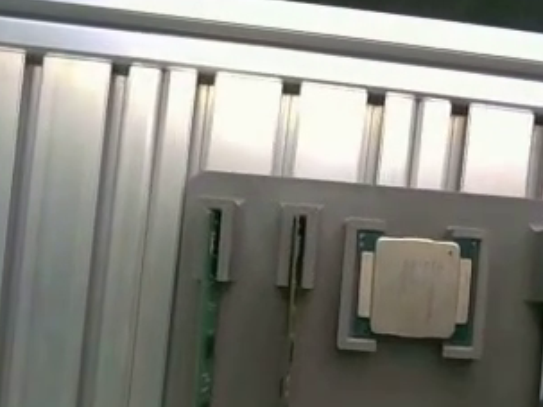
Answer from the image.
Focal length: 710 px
The camera's distance to pixel (x=43, y=400) comes out to 32.4 centimetres.
Seen from the camera, pixel (x=137, y=377) lies at a depth of 32.5 centimetres.
The range from the camera to pixel (x=31, y=278) is 33.1 centimetres.
Measured in 3D, the distance from pixel (x=40, y=45) to pixel (x=137, y=377) is 16.0 centimetres.
From the viewpoint of this photo, pixel (x=40, y=45) is 34.3 centimetres away.
The distance of pixel (x=215, y=160) from pixel (x=31, y=278) is about 10.2 centimetres.
